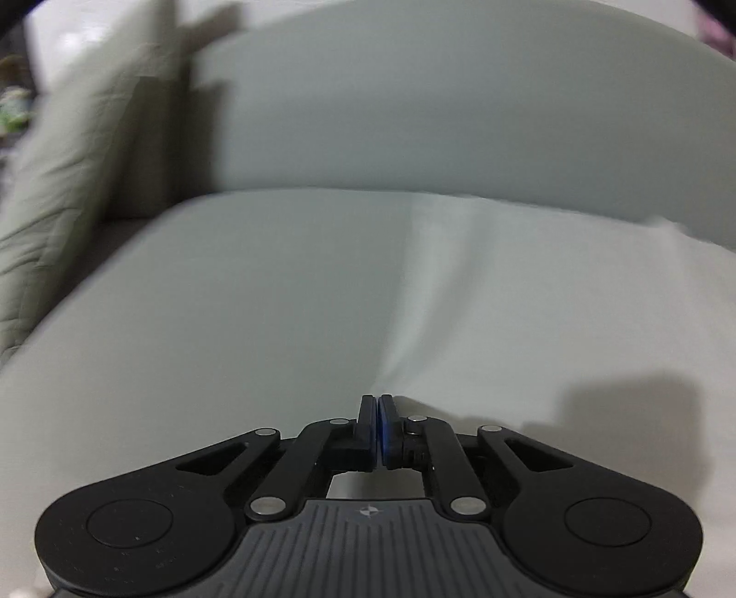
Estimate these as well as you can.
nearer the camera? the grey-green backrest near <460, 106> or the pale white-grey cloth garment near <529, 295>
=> pale white-grey cloth garment
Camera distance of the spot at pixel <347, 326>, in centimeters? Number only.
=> 18.8
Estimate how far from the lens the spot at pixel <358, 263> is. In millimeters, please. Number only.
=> 232
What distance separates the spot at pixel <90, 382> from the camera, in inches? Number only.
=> 7.1
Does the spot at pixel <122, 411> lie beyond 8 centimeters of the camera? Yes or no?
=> Yes
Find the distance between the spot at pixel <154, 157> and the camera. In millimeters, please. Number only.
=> 431
